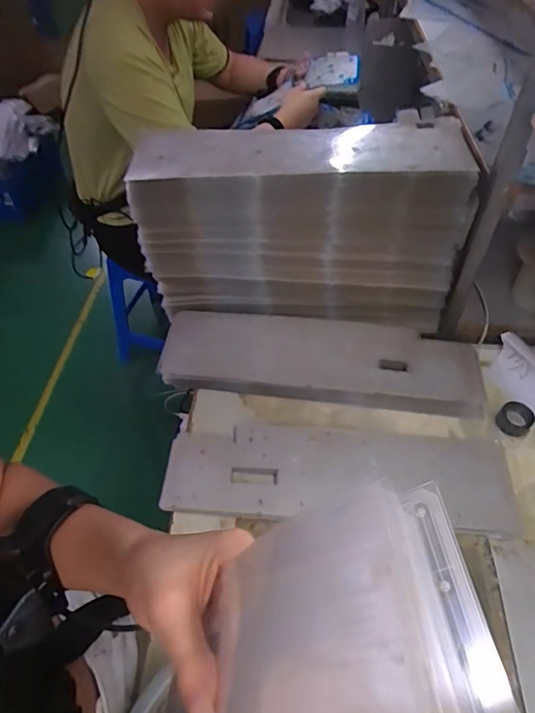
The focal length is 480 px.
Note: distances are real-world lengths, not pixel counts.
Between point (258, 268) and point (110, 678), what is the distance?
490mm

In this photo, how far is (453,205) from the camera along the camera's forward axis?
597mm

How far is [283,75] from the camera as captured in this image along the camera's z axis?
132.2cm

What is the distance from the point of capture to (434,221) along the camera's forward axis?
612 mm

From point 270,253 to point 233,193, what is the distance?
0.339ft

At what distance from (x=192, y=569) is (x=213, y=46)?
122.5 cm

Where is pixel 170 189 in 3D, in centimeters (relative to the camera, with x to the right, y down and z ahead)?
(-11.5, -19.8, 56.9)

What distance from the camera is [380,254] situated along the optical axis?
0.646 meters

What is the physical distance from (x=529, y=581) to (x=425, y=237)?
0.421 metres

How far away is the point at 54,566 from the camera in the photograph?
29.8 cm

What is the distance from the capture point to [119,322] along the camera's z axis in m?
1.462

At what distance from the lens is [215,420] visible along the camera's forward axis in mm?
683

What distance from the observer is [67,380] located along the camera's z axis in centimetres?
179.8

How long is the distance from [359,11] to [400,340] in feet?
5.860

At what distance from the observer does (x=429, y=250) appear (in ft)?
2.084

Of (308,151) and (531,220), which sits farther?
(531,220)

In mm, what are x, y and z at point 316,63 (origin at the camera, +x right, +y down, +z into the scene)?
(116, -692, 1130)

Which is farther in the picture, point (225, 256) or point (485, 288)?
point (485, 288)

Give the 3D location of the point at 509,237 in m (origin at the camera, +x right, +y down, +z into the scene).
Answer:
(0.441, -0.218, 0.872)

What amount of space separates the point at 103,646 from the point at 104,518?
0.671ft

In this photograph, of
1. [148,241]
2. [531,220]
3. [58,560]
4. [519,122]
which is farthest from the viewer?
[531,220]

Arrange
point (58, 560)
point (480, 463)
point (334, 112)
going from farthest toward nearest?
point (334, 112)
point (480, 463)
point (58, 560)

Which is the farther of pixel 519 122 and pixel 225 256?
pixel 225 256
